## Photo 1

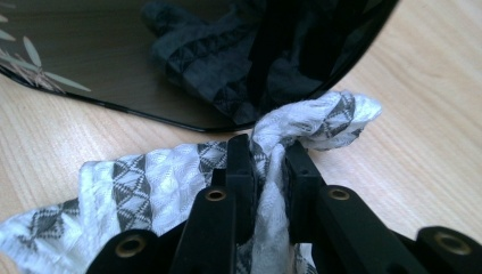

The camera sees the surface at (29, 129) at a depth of 0.126 meters.
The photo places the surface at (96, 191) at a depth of 0.091 meters.
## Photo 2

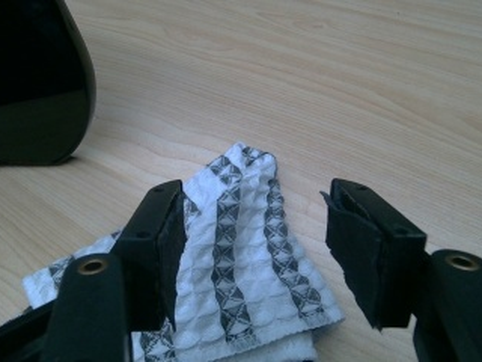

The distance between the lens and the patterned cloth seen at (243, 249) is 0.171 meters.
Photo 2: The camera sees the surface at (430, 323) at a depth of 0.066 meters.
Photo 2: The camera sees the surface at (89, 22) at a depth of 0.331 meters.
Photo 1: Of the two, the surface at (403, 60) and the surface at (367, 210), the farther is the surface at (403, 60).
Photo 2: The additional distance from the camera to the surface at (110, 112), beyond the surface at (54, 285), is 0.095 meters.
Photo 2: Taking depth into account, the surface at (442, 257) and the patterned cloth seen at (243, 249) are 0.112 meters apart.
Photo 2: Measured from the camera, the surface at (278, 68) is 0.274 meters away.
